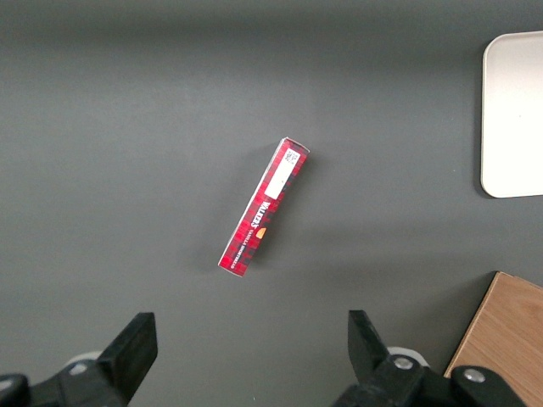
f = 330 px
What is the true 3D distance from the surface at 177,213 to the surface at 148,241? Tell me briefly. About 7.1 cm.
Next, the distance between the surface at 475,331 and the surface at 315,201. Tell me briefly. The distance is about 36.1 cm.
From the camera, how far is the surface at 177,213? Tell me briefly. Approximately 55.7 cm.
